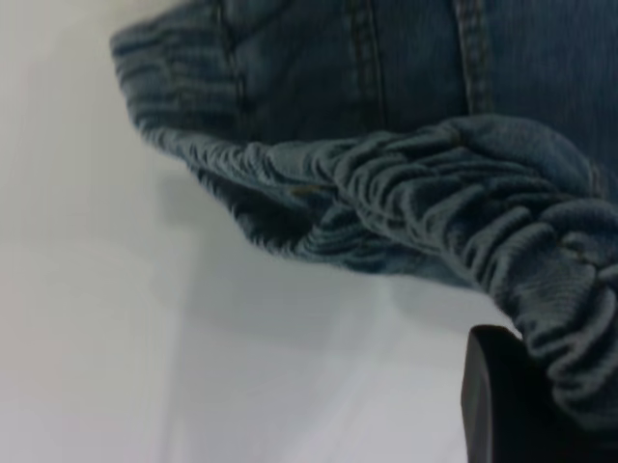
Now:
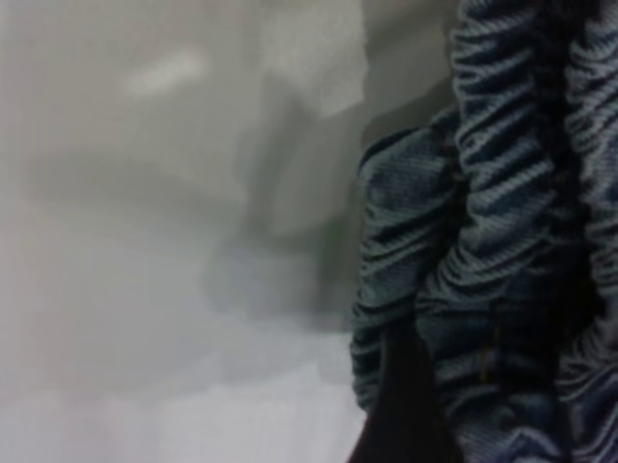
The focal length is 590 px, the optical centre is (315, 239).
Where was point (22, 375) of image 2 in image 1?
out of view
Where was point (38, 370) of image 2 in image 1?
out of view
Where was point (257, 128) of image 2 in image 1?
out of view
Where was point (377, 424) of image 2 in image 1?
on the gripper
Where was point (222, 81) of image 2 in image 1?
out of view
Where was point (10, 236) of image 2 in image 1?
out of view
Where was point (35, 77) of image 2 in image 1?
out of view
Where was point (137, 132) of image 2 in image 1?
out of view
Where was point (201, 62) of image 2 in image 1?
out of view
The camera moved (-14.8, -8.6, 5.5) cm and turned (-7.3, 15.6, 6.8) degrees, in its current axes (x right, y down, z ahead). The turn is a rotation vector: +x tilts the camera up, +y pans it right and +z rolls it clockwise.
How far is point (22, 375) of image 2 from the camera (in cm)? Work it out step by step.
In image 1: out of view, so can't triangulate
Depth by eye ≈ 13.0 cm
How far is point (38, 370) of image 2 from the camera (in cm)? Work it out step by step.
In image 1: out of view, so can't triangulate
Depth by eye ≈ 13.1 cm
